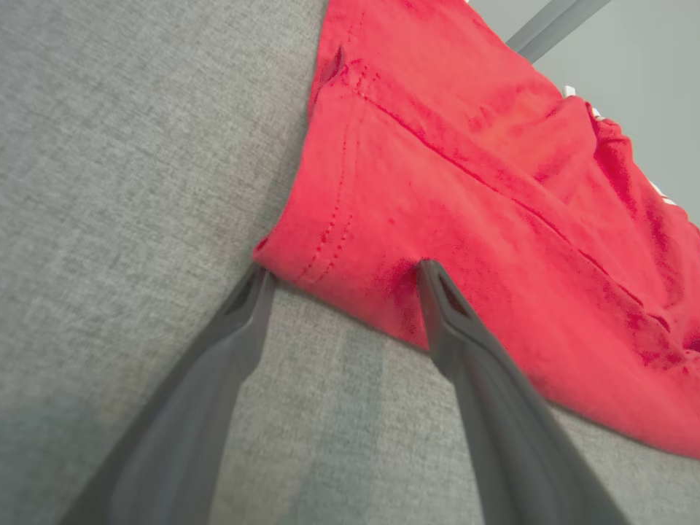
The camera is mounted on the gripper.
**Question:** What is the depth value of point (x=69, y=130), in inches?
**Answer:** 3 inches.

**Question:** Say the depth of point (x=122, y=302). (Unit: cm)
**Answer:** 8 centimeters.

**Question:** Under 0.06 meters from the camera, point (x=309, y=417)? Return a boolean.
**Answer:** False

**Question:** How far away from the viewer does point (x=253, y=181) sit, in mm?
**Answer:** 104 millimeters.

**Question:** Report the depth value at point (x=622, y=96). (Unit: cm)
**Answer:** 62 centimeters.

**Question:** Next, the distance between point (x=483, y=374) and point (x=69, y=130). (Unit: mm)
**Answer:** 110 millimeters.

